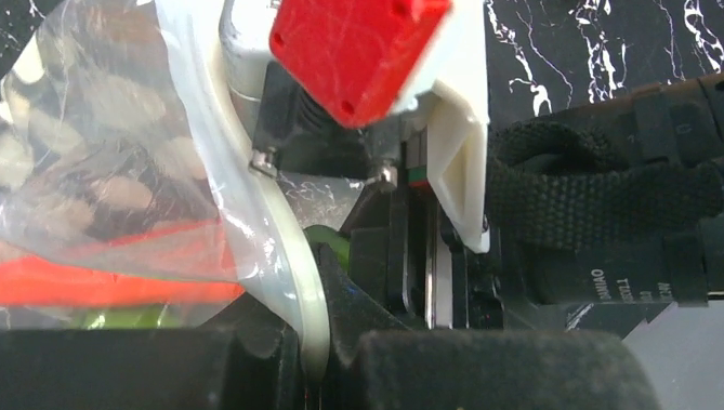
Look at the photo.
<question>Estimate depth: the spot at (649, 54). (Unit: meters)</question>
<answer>Roughly 0.478 meters.</answer>
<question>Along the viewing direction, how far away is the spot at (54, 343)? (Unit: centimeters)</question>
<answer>Roughly 3.2 centimeters.</answer>
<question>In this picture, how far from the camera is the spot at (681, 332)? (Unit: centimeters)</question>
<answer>Roughly 51.3 centimeters.</answer>
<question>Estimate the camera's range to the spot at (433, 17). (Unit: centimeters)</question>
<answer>Roughly 6.9 centimeters.</answer>
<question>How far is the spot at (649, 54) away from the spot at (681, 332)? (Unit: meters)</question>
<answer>Roughly 0.285 meters.</answer>
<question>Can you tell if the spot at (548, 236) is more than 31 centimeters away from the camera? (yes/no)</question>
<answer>No.</answer>
